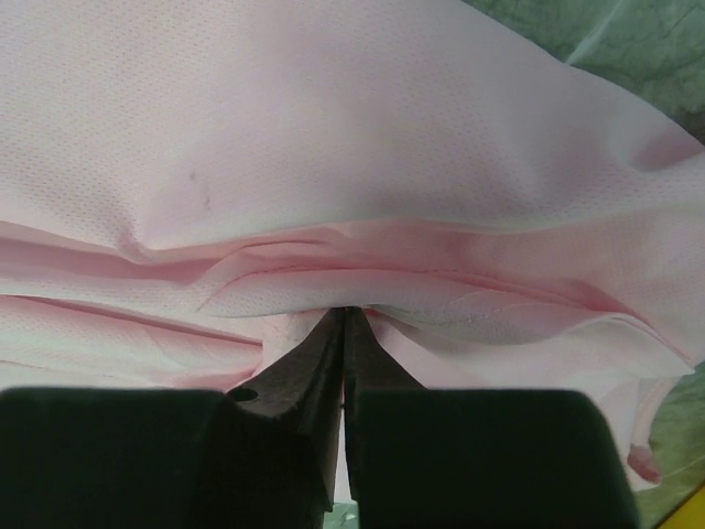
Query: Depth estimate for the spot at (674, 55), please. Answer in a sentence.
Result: The spot at (674, 55) sits about 11.8 cm away.
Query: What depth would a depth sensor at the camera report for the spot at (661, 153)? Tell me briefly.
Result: Close to 11.5 cm.
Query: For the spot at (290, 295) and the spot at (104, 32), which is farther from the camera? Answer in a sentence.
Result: I'd go with the spot at (290, 295).
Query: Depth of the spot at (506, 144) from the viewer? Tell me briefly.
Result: Roughly 10.5 cm.
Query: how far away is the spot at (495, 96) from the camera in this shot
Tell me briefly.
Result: Estimated at 10.4 cm.
